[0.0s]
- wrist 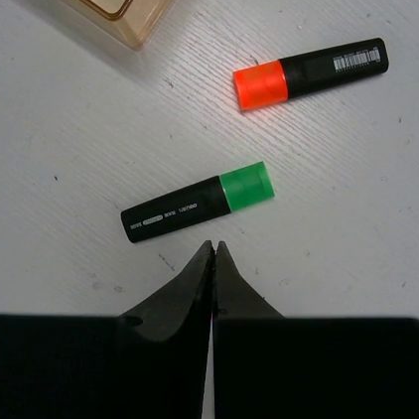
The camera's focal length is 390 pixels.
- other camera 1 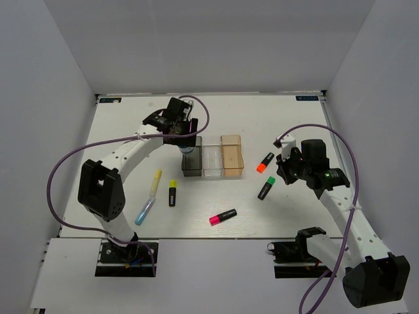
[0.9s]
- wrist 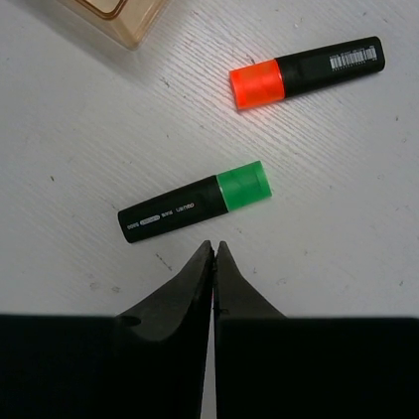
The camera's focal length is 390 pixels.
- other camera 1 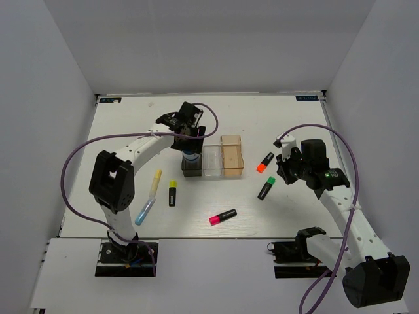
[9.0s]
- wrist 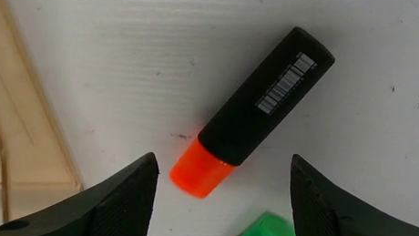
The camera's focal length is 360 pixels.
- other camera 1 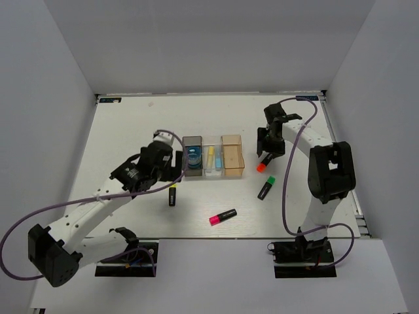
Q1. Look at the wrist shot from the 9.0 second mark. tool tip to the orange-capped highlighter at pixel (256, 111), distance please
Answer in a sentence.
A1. The orange-capped highlighter at pixel (256, 111) is 1.2 in away.

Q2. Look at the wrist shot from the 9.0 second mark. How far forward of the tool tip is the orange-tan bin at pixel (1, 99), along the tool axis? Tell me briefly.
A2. 1.8 in forward.

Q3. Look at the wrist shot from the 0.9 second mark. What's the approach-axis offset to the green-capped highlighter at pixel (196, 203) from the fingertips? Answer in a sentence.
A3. That'd be 3.3 in.

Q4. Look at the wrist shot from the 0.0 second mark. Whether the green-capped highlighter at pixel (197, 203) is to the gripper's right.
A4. no

